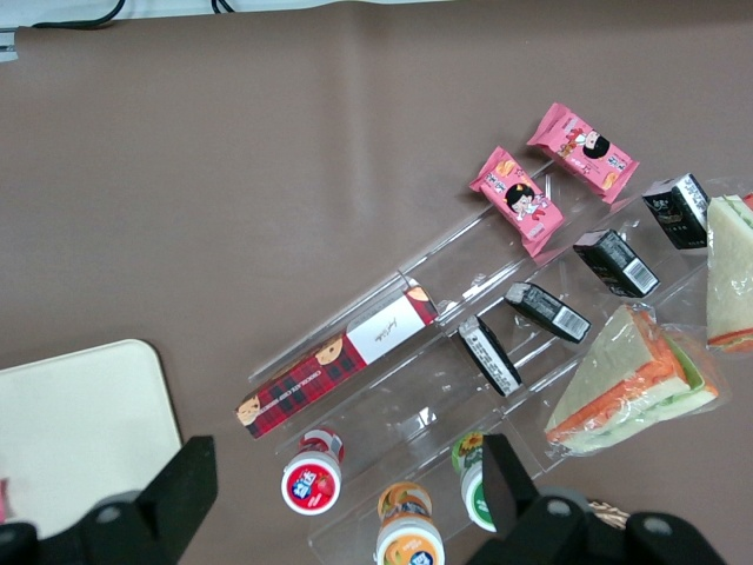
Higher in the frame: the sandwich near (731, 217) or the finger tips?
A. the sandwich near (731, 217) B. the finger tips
A.
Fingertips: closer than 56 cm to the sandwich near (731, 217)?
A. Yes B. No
A.
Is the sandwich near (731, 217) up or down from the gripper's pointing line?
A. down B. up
B.
